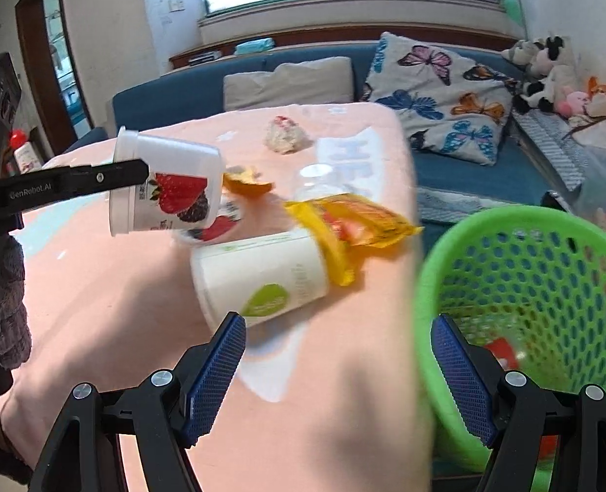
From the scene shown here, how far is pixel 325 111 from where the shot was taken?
1.748 feet

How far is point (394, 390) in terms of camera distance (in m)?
0.169

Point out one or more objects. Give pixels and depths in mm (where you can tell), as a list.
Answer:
- yellow wrapper (351, 221): 234 mm
- green mesh basket (546, 314)
- white paper cup (262, 285): 187 mm

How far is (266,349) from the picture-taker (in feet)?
0.680

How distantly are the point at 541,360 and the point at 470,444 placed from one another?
0.992 feet

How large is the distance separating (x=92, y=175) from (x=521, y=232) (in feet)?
1.220

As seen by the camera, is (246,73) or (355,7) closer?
(246,73)

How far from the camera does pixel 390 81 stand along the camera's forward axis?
984 mm

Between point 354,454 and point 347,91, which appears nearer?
point 354,454

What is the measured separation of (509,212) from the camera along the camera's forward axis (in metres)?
0.242

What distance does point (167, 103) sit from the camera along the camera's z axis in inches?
53.92

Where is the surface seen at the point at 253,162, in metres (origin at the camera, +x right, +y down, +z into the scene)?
(-0.073, -0.119, 0.419)

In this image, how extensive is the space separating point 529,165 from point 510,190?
0.238 m

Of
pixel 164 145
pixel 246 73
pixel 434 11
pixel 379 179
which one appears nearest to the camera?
pixel 164 145

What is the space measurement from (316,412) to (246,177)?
0.285 metres

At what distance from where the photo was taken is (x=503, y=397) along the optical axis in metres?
0.062

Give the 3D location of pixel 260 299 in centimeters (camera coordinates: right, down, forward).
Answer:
(-2.7, 3.4, 18.8)

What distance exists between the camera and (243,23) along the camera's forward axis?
1.621 m
